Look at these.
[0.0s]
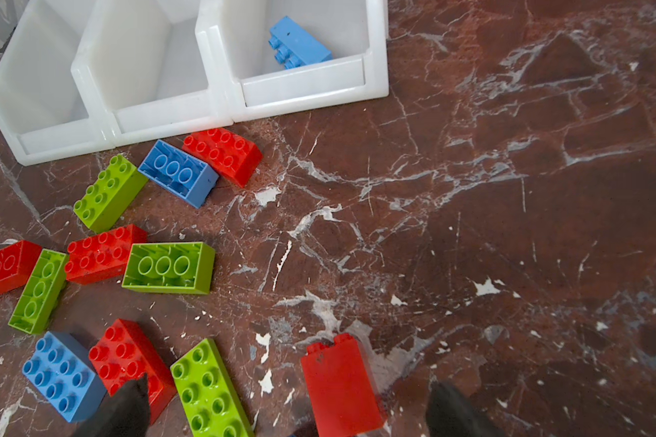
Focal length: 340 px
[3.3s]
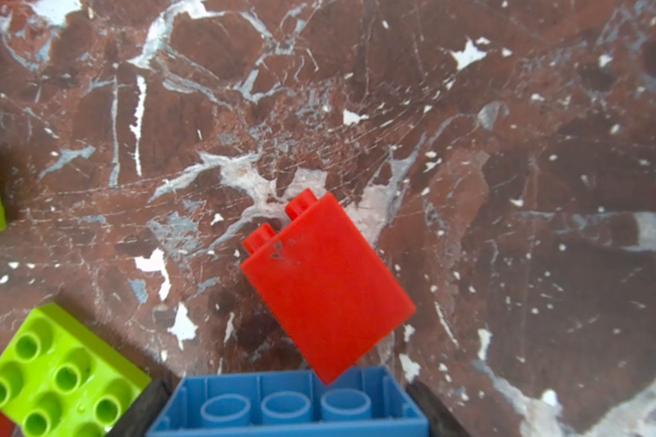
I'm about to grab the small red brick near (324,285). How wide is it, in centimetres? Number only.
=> 3.2
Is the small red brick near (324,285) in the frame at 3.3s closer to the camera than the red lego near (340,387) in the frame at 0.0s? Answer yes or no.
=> yes
